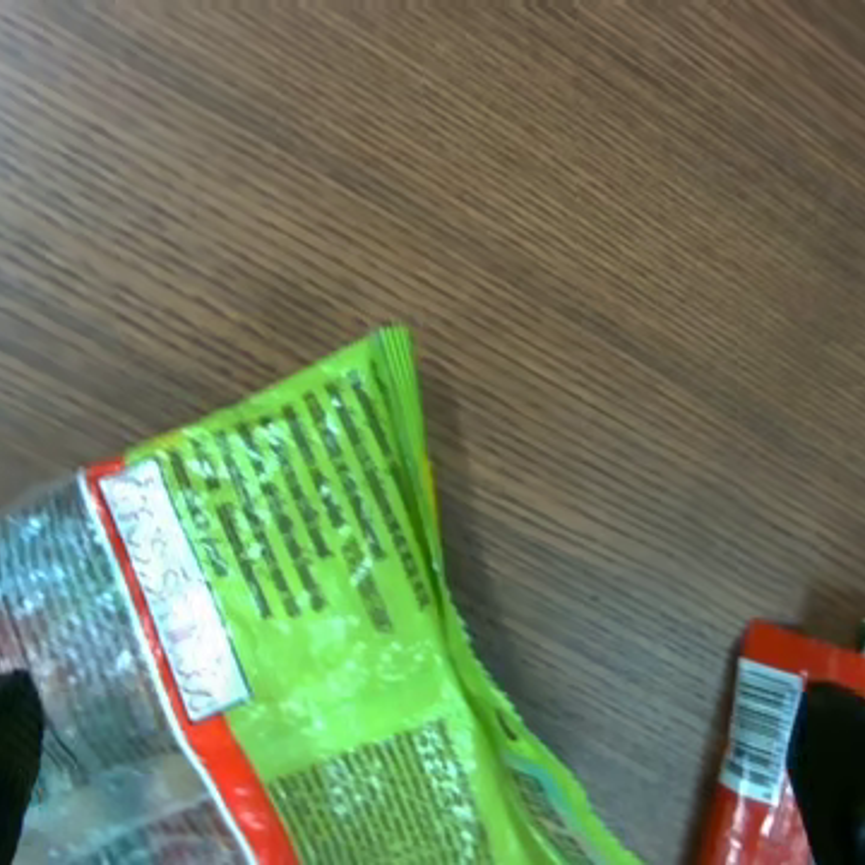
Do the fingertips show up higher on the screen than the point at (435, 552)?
No.

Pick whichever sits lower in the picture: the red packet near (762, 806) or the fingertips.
The red packet near (762, 806).

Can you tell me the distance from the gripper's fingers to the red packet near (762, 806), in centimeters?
14.7 centimeters.

